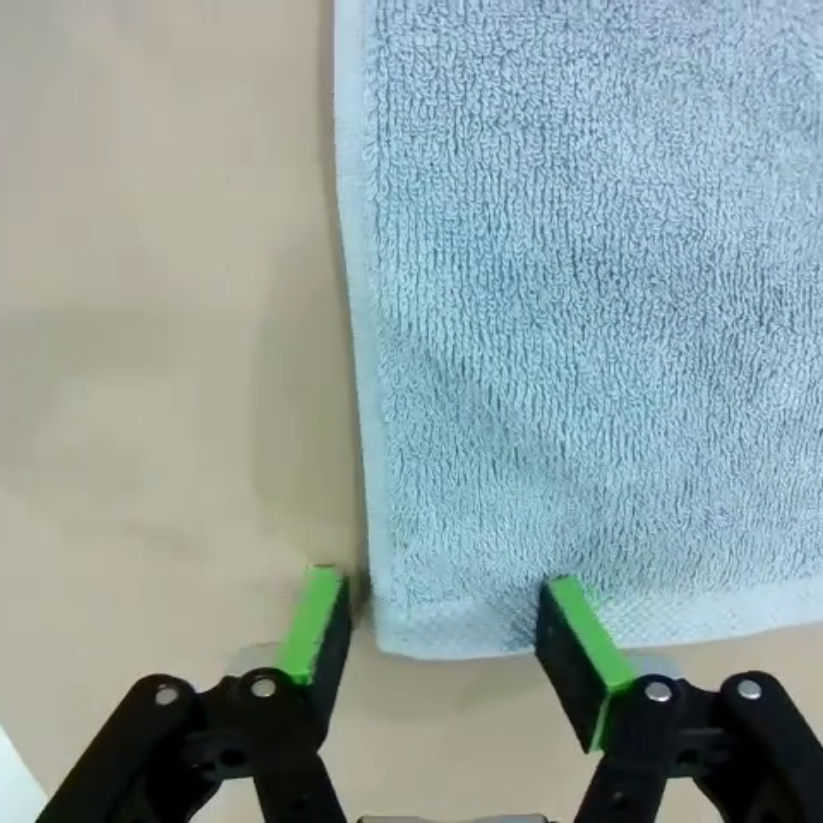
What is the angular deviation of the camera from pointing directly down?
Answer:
about 19°
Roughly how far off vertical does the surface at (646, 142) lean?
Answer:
about 90°
